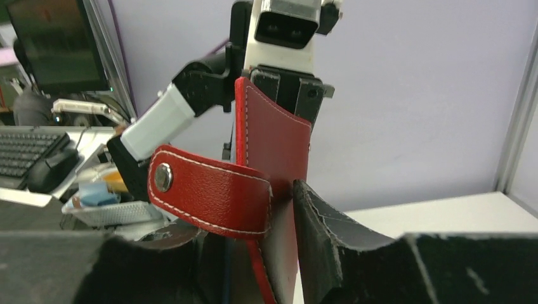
What is the distance that the fingertips are from the wallet at <230, 197>? About 0.066m straight-line.
